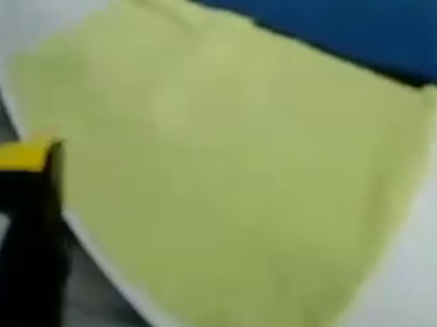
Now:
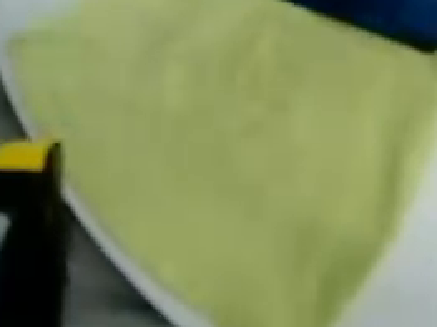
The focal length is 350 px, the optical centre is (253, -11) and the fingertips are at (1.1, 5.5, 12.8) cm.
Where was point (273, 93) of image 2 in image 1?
[265, 122]
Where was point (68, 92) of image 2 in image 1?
[66, 112]
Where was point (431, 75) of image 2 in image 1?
[419, 110]
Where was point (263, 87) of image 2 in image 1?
[256, 115]
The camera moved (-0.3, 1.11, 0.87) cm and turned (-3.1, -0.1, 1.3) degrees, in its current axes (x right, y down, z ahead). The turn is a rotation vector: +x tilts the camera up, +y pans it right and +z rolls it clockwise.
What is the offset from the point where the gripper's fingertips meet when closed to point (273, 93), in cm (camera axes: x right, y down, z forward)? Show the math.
Same point in image 1: (265, 122)
Lens distortion: small
Without the rotation = (265, 122) rotated by (3.1, 0.1, -1.3) degrees = (268, 100)
Shift in y = 100 - 93 = 7 px, too small to triangulate
Estimated depth: about 23.4 cm
Right of the camera: about 1.3 cm
Down from the camera: about 7.2 cm
From the fingertips = (right, down, depth) - fingertips = (1.3, 7.2, 23.4) - (1.1, 5.5, 12.8) = (0.2, 1.7, 10.6) cm
Between the fingers? no
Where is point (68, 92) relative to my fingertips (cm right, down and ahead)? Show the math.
Same point in image 1: (66, 112)
Lens distortion: too large to triangulate
Estimated depth: about 25.0 cm
Right of the camera: about -15.2 cm
Down from the camera: about 8.4 cm
From the fingertips = (right, down, depth) - fingertips = (-15.2, 8.4, 25.0) - (1.1, 5.5, 12.8) = (-16.3, 2.9, 12.2) cm
Between the fingers? no
